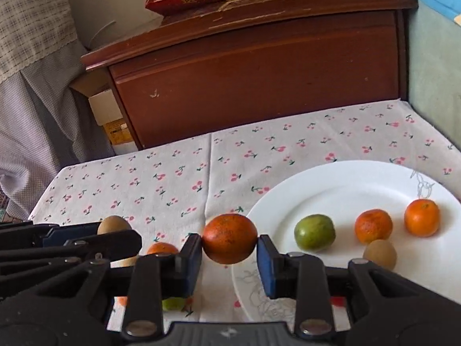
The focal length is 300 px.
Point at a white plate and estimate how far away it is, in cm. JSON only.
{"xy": [442, 262], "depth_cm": 17.3}
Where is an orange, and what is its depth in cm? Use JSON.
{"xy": [421, 215], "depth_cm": 19.3}
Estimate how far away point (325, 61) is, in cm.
37.2
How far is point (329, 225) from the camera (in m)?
0.212
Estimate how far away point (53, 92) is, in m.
0.540
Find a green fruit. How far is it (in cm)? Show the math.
Location: (314, 233)
Edge pixels: (295, 239), (334, 226)
Apparent size = √((334 - 295)² + (239 - 226)²) = 41 px
Actual size ≈ 3.1 cm
Depth = focal length · actual size / apparent size = 300 · 3.1 / 41 = 22.7 cm
